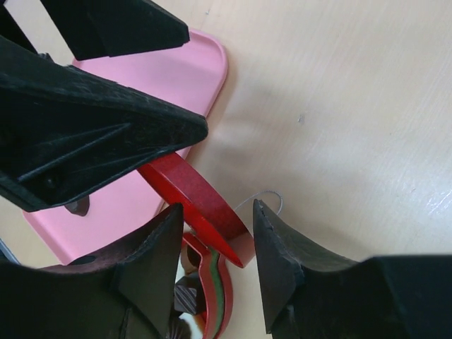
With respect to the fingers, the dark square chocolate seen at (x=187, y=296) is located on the left.
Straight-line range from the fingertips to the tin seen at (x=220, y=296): 5 in.
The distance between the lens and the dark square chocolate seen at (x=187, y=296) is 9 in.
